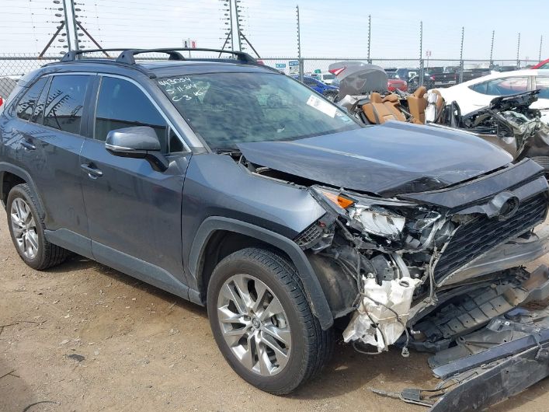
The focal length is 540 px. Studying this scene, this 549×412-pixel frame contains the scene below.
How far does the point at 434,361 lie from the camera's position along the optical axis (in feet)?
10.7

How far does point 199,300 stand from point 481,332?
177 centimetres

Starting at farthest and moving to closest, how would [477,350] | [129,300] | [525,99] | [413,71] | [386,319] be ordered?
[413,71] → [525,99] → [129,300] → [477,350] → [386,319]

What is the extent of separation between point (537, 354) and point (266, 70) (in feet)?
9.85

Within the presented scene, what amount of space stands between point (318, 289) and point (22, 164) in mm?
3295

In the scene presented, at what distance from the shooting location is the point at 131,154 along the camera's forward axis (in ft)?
11.1

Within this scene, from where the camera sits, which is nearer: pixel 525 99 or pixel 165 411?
pixel 165 411

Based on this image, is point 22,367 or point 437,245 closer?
point 437,245

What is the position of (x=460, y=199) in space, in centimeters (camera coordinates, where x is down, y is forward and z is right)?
(-3, 282, 98)

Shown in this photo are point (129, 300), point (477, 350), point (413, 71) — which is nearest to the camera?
point (477, 350)

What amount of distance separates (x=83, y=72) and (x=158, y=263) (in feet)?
5.86

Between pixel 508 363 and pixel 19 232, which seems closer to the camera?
pixel 508 363

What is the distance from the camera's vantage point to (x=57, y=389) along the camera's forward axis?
3341 mm

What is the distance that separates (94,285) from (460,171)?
3.38m

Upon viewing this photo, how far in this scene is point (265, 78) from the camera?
436 centimetres

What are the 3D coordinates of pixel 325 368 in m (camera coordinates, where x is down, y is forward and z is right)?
(1.04, 3.41, 0.33)

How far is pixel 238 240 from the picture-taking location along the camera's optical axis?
324 centimetres

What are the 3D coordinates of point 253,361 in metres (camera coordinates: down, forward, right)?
(0.92, 3.18, -0.13)

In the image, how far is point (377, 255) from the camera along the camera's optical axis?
2.81 meters

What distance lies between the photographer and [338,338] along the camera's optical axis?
12.4ft

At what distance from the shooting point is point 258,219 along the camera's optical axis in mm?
2916

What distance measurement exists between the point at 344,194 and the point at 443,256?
1.99 feet

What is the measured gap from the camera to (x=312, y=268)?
2746 mm
